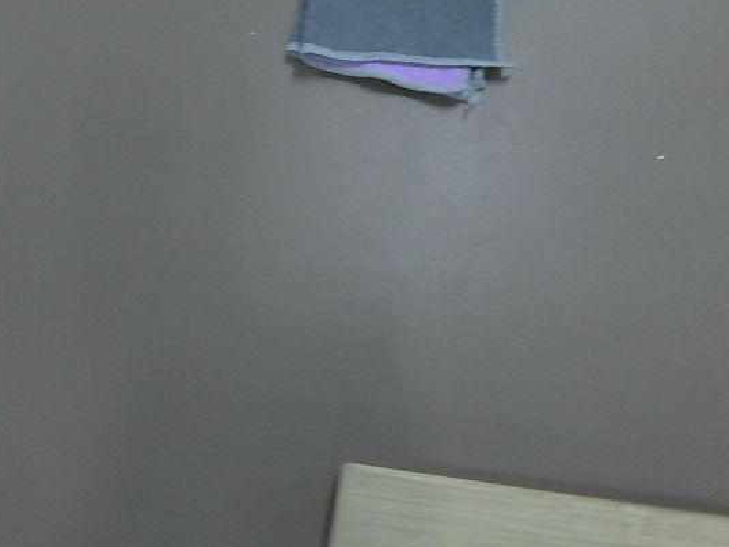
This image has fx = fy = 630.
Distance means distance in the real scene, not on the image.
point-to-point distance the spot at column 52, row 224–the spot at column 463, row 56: 26.4 cm.
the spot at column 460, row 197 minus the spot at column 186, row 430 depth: 5.5 cm.
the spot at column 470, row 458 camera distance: 32.6 cm.
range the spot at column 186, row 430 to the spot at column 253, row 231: 11.3 cm.
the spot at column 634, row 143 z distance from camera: 39.5 cm.
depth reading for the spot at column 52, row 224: 34.5 cm.
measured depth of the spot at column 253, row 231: 35.4 cm.
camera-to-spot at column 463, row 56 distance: 39.6 cm.
